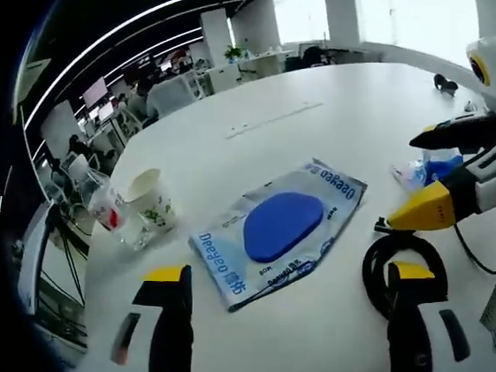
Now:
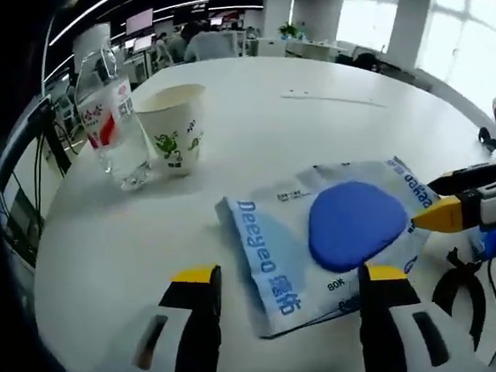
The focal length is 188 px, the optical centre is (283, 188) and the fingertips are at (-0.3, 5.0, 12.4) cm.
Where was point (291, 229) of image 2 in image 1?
[234, 242]
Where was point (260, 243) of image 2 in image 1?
[217, 256]
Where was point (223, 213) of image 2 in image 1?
[192, 245]
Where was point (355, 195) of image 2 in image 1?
[277, 205]
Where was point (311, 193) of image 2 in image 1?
[246, 214]
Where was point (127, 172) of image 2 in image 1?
[135, 238]
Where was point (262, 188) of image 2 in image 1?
[211, 223]
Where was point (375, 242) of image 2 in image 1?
[295, 234]
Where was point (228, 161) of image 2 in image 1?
[193, 210]
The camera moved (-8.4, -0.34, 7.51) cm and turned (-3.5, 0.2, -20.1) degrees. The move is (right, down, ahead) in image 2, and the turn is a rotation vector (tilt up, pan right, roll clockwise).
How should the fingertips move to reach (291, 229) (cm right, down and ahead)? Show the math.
In image 1: (234, 242)
Lens distortion: too large to triangulate
Estimated depth ~ 14.4 cm
Right of the camera = (x - centre x) * depth / focal length = (291 - 283) * 14.4 / 188 = 0.6 cm
Down from the camera = (y - centre y) * depth / focal length = (229 - 188) * 14.4 / 188 = 3.1 cm
Offset = (right, down, depth) - fingertips = (0.6, 3.1, 14.4) - (-0.3, 5.0, 12.4) = (0.9, -1.9, 2.0) cm
Would closing now pinch that exact spot? no
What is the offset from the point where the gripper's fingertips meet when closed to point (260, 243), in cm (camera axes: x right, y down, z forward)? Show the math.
In image 1: (217, 256)
Lens distortion: too large to triangulate
Estimated depth ~ 12.9 cm
Right of the camera = (x - centre x) * depth / focal length = (260 - 283) * 12.9 / 188 = -1.6 cm
Down from the camera = (y - centre y) * depth / focal length = (243 - 188) * 12.9 / 188 = 3.8 cm
Offset = (right, down, depth) - fingertips = (-1.6, 3.8, 12.9) - (-0.3, 5.0, 12.4) = (-1.3, -1.2, 0.5) cm
Would closing now pinch that exact spot? maybe
